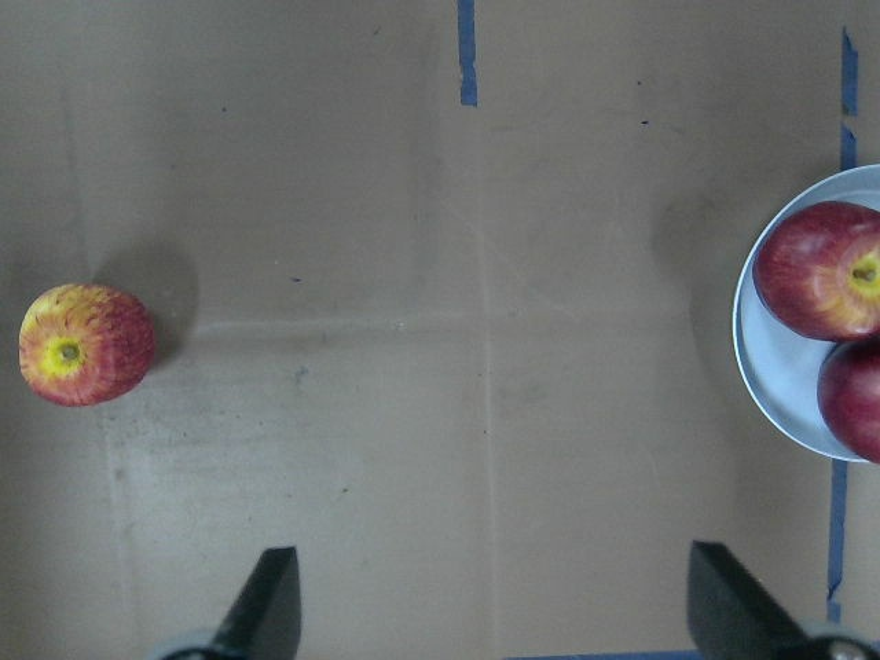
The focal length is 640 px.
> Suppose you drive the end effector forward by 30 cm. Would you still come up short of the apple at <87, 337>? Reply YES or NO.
NO.
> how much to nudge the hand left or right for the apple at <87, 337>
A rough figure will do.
0.21 m to the left.
